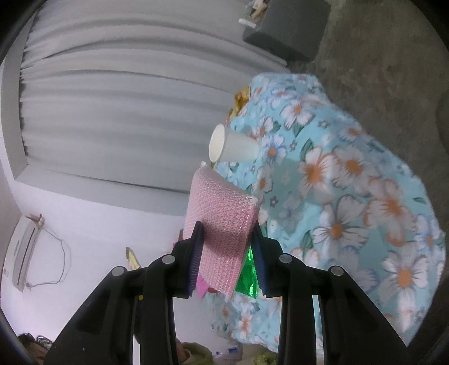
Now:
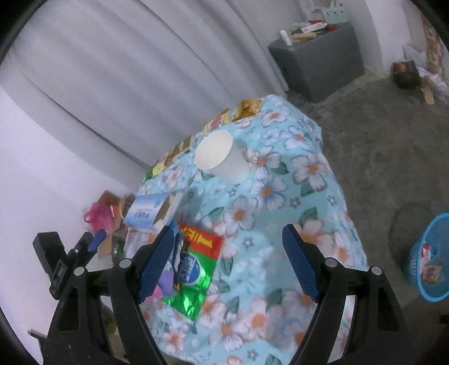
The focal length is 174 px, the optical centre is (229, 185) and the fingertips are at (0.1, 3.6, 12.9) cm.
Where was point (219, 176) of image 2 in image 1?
[241, 162]
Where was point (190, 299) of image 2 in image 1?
[247, 276]
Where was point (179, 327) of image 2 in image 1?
[247, 310]
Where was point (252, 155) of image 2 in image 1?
[256, 131]
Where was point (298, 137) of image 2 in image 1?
[280, 94]
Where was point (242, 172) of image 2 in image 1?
[254, 149]
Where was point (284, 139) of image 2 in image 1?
[270, 103]
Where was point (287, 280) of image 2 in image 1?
[309, 218]
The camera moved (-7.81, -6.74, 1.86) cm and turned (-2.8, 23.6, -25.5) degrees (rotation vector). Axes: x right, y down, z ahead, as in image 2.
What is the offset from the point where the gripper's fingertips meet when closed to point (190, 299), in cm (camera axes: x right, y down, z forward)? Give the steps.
In image 1: (247, 276)
Lens distortion: too large to triangulate
Depth ≈ 22.9 cm
Right of the camera ≈ -6.4 cm
Down from the camera ≈ 18.3 cm
Offset = (right, down, depth) - fingertips = (-6.4, 18.3, 22.9) - (0.1, 3.6, 12.9) = (-6.5, 14.7, 10.0) cm
Between the fingers? no
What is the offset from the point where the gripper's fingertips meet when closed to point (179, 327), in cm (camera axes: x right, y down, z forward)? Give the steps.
In image 1: (247, 310)
Lens distortion: too large to triangulate
Depth ≈ 22.3 cm
Right of the camera ≈ -9.1 cm
Down from the camera ≈ 25.7 cm
Offset = (right, down, depth) - fingertips = (-9.1, 25.7, 22.3) - (0.1, 3.6, 12.9) = (-9.2, 22.1, 9.4) cm
Between the fingers? no
